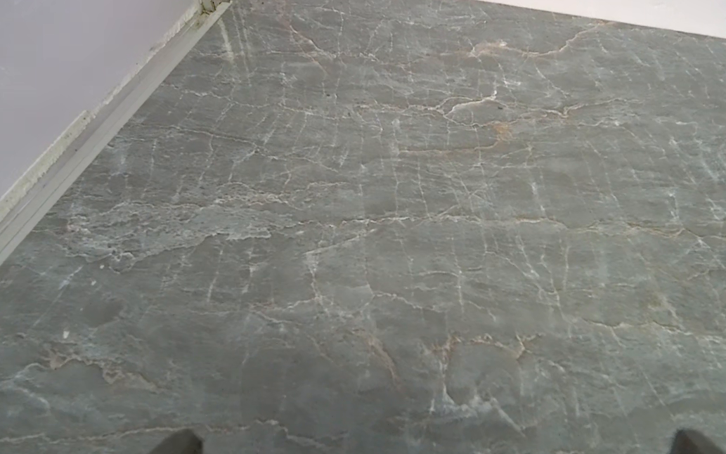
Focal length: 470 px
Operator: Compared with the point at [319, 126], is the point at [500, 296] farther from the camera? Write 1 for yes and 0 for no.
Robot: 0
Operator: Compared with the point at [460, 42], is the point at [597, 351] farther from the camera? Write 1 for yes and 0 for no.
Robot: 0
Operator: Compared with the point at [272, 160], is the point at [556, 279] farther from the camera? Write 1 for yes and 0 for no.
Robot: 0
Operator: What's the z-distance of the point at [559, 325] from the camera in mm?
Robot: 207
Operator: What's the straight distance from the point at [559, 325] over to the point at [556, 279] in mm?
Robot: 23
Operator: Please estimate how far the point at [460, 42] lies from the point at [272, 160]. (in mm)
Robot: 173
